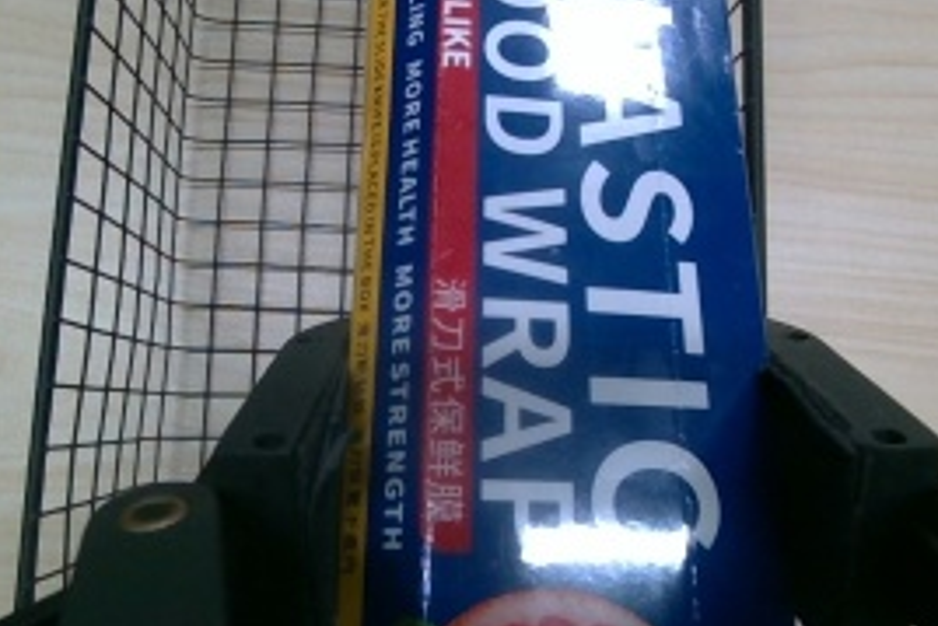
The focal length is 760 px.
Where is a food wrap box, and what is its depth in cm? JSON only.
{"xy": [568, 613], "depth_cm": 7.1}
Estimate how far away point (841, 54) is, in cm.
26.1
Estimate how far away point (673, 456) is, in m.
0.078
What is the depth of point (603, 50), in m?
0.090
